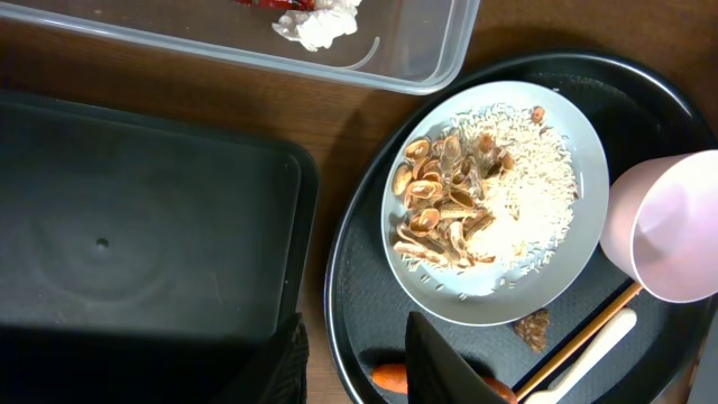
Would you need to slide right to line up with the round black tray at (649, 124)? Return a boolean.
True
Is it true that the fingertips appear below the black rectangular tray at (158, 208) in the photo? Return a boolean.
True
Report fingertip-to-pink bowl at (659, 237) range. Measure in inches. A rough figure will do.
13
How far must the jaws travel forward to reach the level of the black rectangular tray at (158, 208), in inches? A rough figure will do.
6
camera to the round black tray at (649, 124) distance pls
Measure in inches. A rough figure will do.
12
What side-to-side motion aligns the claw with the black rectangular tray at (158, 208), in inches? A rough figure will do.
left 5
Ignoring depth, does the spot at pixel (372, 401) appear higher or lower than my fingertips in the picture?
Lower
